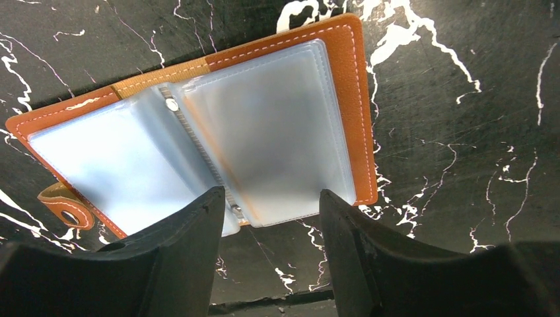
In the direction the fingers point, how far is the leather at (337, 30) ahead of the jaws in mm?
The leather at (337, 30) is 18 millimetres ahead.

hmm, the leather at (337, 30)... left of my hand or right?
Hmm, right.

